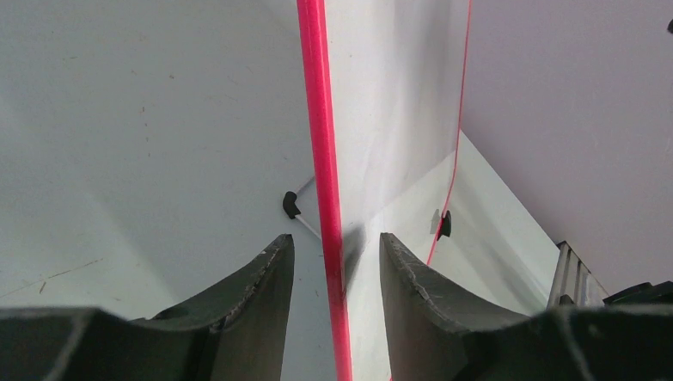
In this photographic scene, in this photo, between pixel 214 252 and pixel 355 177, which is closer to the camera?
pixel 355 177

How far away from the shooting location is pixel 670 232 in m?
0.65

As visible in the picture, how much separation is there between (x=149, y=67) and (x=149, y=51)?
0.02 metres

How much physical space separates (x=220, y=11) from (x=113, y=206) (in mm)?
326

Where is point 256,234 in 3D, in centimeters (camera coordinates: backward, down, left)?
(-29.6, 3.5, 6.4)

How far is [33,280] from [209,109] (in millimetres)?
203

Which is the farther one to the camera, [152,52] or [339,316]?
[152,52]

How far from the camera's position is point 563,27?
662 millimetres

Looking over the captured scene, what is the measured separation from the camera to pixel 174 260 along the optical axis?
9.59 inches

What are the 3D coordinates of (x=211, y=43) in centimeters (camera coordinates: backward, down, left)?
(-41.3, -16.3, 13.8)

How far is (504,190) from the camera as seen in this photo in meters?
0.73

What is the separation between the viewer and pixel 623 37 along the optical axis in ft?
2.03

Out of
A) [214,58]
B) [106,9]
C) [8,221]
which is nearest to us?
[8,221]

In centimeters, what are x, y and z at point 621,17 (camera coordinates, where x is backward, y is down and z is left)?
(-61.4, -29.0, -47.9)

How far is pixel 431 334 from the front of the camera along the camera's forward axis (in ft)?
0.20

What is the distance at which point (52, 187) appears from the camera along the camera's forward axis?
0.734ft

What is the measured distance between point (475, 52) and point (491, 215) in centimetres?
35.5

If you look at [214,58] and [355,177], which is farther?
[214,58]

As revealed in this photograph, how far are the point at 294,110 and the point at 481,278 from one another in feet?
1.04

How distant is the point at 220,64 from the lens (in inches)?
15.76

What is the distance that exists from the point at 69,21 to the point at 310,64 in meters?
0.32

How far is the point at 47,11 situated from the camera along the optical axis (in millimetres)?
301

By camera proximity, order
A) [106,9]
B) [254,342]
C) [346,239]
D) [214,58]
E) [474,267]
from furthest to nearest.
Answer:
[474,267] → [214,58] → [106,9] → [346,239] → [254,342]
